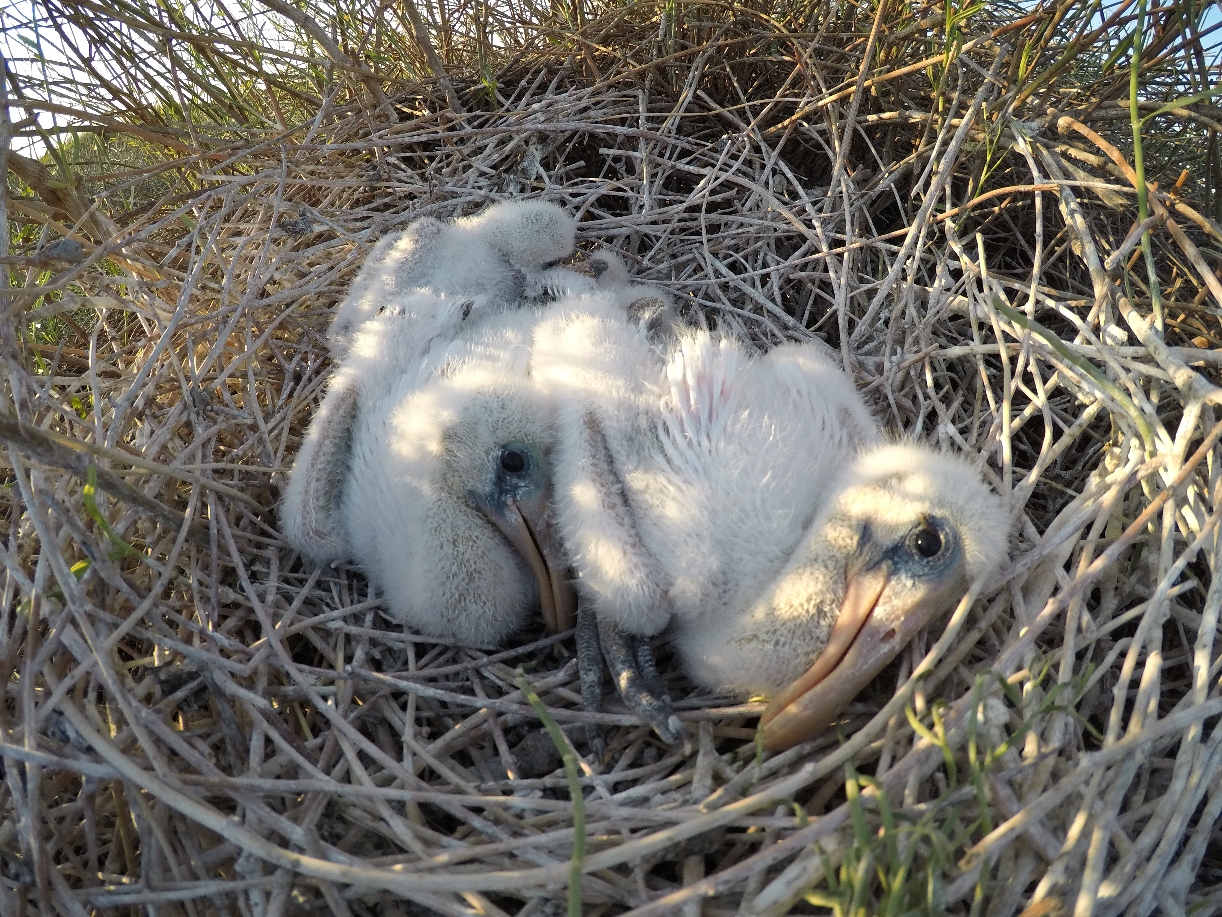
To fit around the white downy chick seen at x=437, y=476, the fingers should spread 112mm.
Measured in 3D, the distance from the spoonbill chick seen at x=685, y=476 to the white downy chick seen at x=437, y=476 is 78mm.
